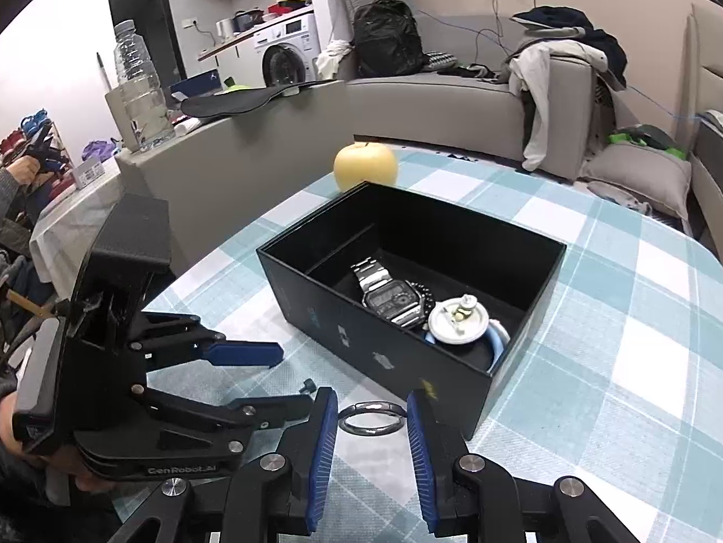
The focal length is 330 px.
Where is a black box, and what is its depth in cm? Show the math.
Pixel: (458, 251)
Opposite edges: (351, 365), (451, 204)
Size in the image = sqrt((451 - 351)^2 + (365 - 204)^2) = 190 px
Physical size ≈ 13.5 cm
Distance from the camera = focal length * physical size / size in the image = 330 * 13.5 / 190 = 23.4 cm
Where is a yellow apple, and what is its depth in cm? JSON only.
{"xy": [359, 163], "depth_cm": 34.0}
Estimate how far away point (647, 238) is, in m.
0.293
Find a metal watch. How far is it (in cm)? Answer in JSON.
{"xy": [401, 301], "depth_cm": 23.0}
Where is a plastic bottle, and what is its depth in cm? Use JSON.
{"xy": [143, 97], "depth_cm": 30.9}
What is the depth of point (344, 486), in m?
0.171
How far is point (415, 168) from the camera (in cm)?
45.2
